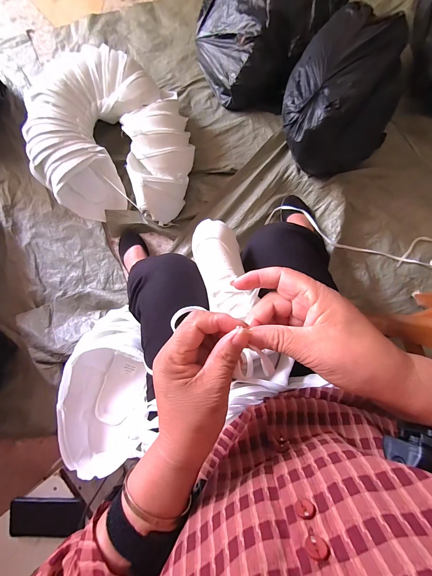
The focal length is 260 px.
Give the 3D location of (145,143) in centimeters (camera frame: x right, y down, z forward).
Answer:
(-20.1, -41.2, 73.8)

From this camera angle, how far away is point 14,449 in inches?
31.81

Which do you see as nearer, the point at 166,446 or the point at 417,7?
the point at 166,446

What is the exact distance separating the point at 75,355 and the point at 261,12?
0.975m

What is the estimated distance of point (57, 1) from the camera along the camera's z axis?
3.092 feet

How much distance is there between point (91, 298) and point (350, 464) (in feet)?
2.557

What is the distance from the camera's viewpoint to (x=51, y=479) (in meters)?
0.584

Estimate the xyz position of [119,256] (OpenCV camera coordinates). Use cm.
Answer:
(-31.6, -10.2, 84.6)

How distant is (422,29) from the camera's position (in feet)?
2.703

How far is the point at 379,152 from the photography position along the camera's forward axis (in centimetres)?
82.0

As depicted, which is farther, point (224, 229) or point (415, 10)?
point (415, 10)

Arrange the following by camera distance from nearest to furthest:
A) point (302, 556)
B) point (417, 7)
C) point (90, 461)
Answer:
point (302, 556) → point (90, 461) → point (417, 7)

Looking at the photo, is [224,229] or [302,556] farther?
[224,229]

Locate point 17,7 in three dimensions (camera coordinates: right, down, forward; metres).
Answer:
(-0.746, -1.055, 0.971)

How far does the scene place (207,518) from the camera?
0.198 m

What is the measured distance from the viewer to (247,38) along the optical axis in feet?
2.415

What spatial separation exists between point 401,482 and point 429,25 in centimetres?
124.8

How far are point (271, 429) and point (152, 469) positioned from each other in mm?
122

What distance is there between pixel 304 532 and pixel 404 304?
83.2cm

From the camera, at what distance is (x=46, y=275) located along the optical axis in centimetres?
85.4

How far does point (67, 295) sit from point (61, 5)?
1066 millimetres

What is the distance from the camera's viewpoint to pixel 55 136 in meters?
0.756

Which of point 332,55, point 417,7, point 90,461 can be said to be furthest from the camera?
point 417,7
